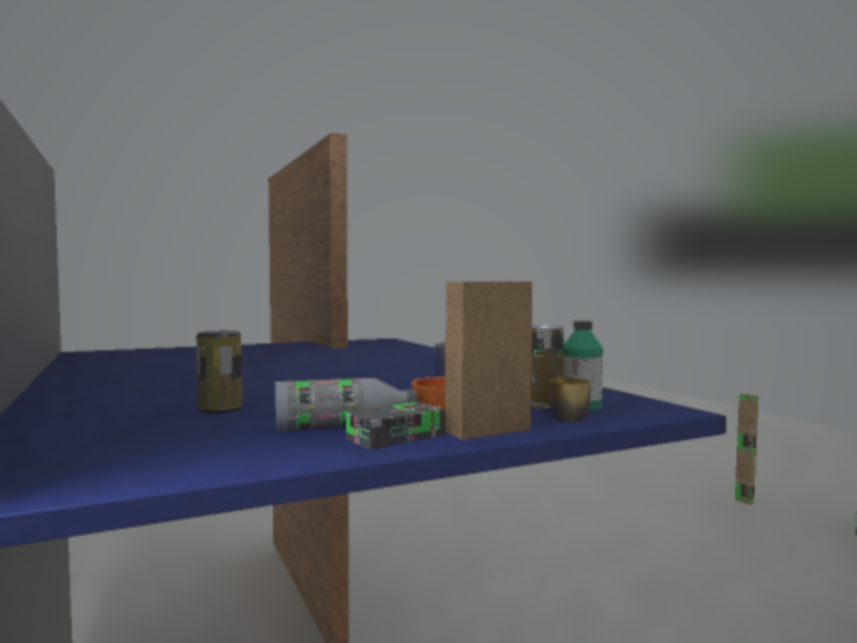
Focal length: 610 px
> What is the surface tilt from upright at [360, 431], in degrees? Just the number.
0
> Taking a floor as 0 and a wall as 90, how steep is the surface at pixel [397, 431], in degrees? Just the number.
90
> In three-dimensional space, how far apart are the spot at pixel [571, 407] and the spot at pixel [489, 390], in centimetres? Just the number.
14.7
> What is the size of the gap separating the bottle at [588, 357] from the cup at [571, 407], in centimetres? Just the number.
4.2
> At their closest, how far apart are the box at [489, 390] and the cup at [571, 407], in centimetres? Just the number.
6.1
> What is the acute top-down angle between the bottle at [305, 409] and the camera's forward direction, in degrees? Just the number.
75
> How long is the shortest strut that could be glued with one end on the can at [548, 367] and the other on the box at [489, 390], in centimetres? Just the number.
10.1
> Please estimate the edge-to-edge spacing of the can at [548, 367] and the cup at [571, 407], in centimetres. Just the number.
2.5
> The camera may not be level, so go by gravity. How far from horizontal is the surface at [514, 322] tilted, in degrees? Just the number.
90
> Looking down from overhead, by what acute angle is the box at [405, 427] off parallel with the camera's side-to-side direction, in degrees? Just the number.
37
